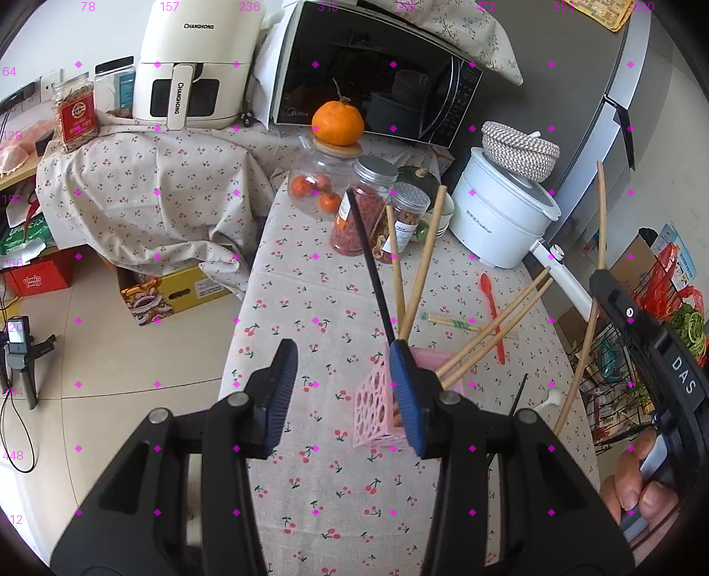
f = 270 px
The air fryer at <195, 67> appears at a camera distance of 28 cm.
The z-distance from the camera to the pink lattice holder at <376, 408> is 20 cm.
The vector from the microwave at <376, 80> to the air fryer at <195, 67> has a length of 32 cm.
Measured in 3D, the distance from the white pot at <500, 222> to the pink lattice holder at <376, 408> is 41 cm.
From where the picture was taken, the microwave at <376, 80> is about 41 cm away.
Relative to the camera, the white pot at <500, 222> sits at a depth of 43 cm.
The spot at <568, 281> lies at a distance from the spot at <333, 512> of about 55 cm.
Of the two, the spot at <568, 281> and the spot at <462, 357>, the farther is the spot at <568, 281>.
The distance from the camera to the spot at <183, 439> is 6 cm.
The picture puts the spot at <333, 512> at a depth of 18 cm.
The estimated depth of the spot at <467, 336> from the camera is 37 cm.
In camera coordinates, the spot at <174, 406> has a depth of 45 cm.
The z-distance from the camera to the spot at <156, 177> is 38 cm.
